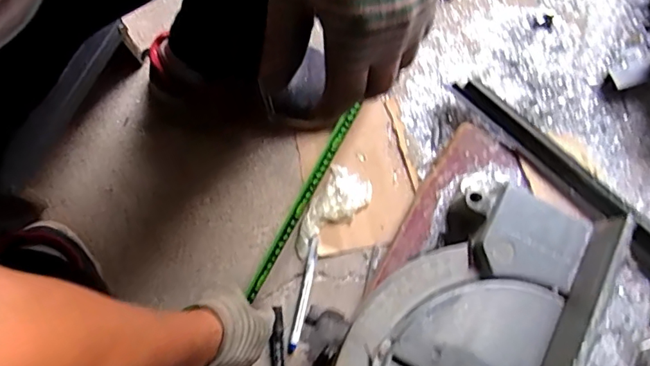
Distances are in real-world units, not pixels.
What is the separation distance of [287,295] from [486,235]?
26.3 cm

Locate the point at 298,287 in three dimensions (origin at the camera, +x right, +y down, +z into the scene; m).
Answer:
(-0.034, 0.135, 0.655)

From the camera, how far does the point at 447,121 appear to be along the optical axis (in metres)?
0.721

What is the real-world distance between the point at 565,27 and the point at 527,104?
153mm

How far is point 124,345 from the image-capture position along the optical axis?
0.337m

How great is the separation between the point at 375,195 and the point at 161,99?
33.1 cm

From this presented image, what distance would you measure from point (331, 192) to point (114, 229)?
0.295 meters

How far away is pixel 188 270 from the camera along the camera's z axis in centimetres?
65.7

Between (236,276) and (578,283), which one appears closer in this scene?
(578,283)

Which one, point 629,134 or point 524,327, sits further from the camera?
point 629,134

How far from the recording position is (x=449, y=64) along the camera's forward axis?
29.45 inches

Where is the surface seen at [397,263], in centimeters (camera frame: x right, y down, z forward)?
(9.2, 10.1, 63.6)

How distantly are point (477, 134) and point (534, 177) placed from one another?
9.3cm

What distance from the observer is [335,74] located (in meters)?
0.280

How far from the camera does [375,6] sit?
253 millimetres

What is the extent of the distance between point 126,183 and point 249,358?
0.327 metres

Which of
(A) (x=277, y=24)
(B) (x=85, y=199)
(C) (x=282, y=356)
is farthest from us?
(B) (x=85, y=199)

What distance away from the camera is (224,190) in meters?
0.692

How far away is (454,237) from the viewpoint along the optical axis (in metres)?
0.635

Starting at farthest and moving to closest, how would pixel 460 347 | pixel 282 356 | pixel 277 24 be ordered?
pixel 282 356, pixel 460 347, pixel 277 24

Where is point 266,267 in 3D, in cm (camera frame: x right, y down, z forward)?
(-7.1, 10.3, 61.5)

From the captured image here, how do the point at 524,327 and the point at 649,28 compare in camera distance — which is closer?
the point at 524,327

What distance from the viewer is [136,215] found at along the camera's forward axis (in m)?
0.693
